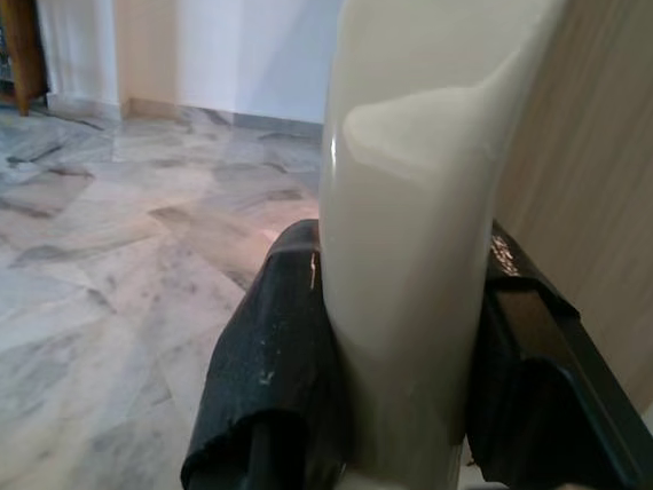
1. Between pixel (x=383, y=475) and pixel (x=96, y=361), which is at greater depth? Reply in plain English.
As for pixel (x=383, y=475) and pixel (x=96, y=361), the farther away is pixel (x=96, y=361).
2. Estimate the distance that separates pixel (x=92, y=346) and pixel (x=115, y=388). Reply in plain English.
The distance of pixel (x=92, y=346) from pixel (x=115, y=388) is about 14 cm.
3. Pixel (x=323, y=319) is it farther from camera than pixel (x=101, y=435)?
No
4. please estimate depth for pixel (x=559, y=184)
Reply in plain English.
From the viewpoint of this photo, pixel (x=559, y=184) is 59 cm away.
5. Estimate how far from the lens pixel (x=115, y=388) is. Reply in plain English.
Pixel (x=115, y=388) appears at a camera distance of 95 cm.
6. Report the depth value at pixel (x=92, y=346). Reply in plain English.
Pixel (x=92, y=346) is at a depth of 104 cm.
